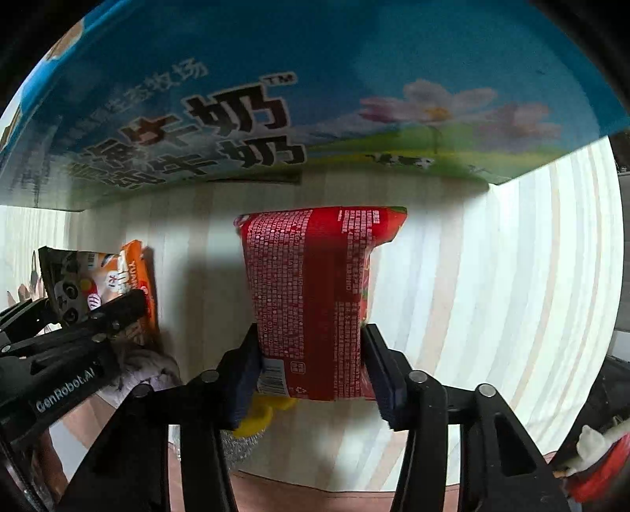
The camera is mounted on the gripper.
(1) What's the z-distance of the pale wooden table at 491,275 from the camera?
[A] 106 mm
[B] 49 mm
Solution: [A]
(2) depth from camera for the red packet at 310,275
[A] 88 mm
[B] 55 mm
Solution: [A]
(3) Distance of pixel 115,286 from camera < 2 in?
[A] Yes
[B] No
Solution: [B]
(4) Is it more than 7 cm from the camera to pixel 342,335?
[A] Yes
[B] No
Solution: [A]
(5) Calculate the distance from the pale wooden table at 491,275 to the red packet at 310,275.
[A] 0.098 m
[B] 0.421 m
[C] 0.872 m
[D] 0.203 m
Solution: [A]
